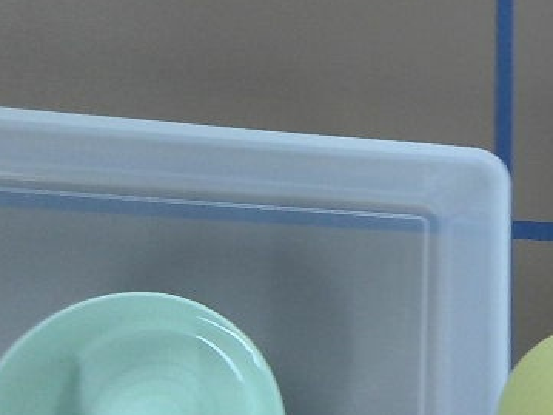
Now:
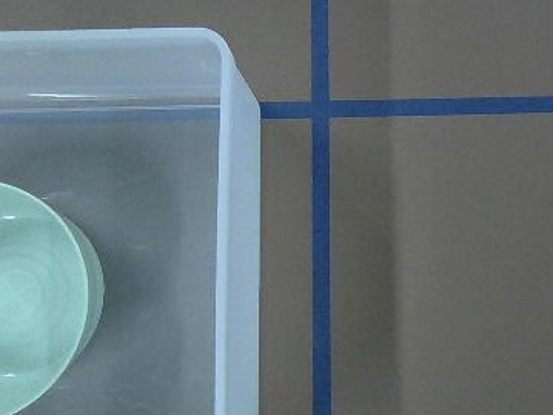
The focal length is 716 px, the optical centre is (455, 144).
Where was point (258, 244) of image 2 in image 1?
[438, 379]
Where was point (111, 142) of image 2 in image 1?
[275, 250]
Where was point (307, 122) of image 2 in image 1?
hidden
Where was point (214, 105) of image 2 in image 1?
[393, 216]
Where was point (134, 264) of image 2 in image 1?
[293, 395]
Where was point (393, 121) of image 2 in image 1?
out of view
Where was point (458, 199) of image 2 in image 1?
out of view
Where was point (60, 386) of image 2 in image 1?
out of view
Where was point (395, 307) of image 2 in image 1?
out of view
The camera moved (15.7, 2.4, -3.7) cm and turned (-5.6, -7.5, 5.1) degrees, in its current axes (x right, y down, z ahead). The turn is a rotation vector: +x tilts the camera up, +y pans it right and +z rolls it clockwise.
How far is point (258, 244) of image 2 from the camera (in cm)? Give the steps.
Same point in image 1: (438, 379)
Lens distortion: small
Without the rotation = (438, 379) rotated by (5.6, 7.5, -5.1) degrees = (549, 301)
Parallax in x = 549 - 258 = 291 px
Pixels from centre = 549 - 455 = 94 px
Depth = (focal length * move right - pixels from centre * move ahead) / parallax = (716 * 15.7 - 94 * (-3.7)) / 291 = (11241.2 - (-347.8)) / 291 = 11589 / 291 = 39.8 cm
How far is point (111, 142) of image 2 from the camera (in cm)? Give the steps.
Same point in image 1: (275, 250)
Lens distortion: small
Without the rotation = (275, 250) rotated by (5.6, 7.5, -5.1) degrees = (380, 189)
Parallax in x = 380 - 111 = 269 px
Pixels from centre = 380 - 455 = -75 px
Depth = (focal length * move right - pixels from centre * move ahead) / parallax = (716 * 15.7 - (-75) * (-3.7)) / 269 = (11241.2 - 277.5) / 269 = 10963.7 / 269 = 40.8 cm
